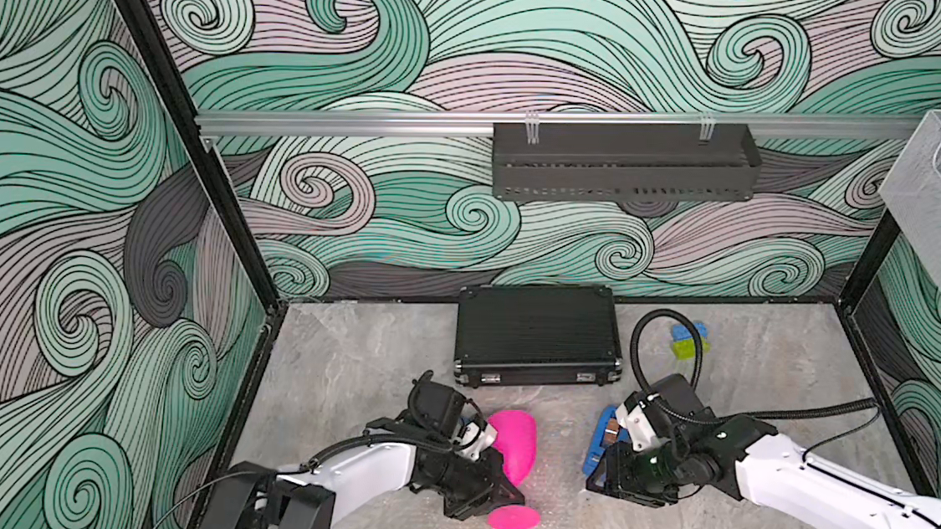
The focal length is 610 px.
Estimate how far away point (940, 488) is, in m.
1.01
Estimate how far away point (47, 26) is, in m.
0.71
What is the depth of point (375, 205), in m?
1.12
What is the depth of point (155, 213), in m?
0.91
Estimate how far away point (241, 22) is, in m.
0.88
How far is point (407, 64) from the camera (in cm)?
92.1
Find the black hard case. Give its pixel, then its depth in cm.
(494, 344), 110.7 cm
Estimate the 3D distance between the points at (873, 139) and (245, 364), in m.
1.21
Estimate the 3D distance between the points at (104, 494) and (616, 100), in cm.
92.9
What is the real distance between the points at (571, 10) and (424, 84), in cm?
25.2
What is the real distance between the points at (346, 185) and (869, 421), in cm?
90.2
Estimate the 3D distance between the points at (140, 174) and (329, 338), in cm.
42.0
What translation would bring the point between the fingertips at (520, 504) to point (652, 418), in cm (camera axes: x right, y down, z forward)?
15.8, -14.4, -17.2
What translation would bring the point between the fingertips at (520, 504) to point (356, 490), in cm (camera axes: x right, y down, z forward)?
-14.8, -9.3, -31.2
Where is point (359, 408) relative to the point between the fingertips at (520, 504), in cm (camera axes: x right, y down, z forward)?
-28.8, -12.1, 18.4
